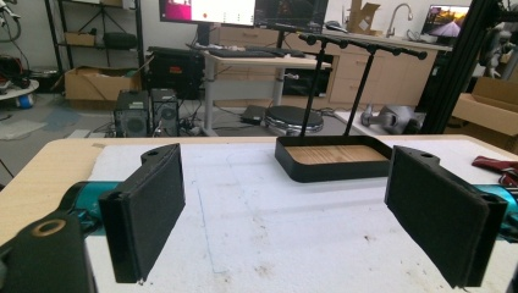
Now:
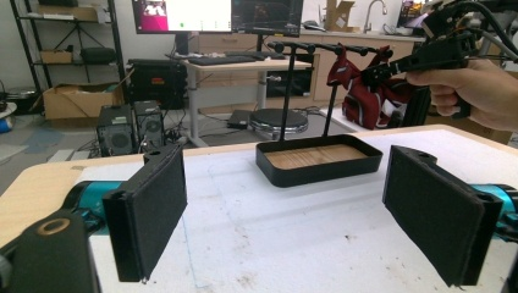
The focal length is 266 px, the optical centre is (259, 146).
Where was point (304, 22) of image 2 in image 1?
[327, 22]
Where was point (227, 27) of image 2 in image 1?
[250, 21]
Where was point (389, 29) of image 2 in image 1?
[412, 36]
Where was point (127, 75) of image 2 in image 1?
[146, 61]
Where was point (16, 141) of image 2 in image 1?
[36, 117]
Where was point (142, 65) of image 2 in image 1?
[161, 53]
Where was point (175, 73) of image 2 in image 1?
[193, 64]
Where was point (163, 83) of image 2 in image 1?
[180, 73]
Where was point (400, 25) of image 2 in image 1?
[424, 32]
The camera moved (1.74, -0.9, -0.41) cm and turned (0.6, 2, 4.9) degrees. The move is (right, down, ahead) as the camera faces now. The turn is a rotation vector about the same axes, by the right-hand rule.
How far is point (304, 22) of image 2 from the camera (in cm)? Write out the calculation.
In image 1: (327, 22)
Lens distortion: small
With the camera's turn undone = (327, 22) rotated by (-0.6, -2, -4.9) degrees = (306, 21)
Disparity in x = 306 - 304 = 2 px, too small to triangulate
Depth ~ 311.7 cm
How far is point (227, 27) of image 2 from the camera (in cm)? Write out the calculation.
In image 1: (250, 21)
Lens distortion: small
With the camera's turn undone = (250, 21) rotated by (-0.6, -2, -4.9) degrees = (230, 26)
Disparity in x = 230 - 227 = 3 px, too small to triangulate
Depth ~ 181.9 cm
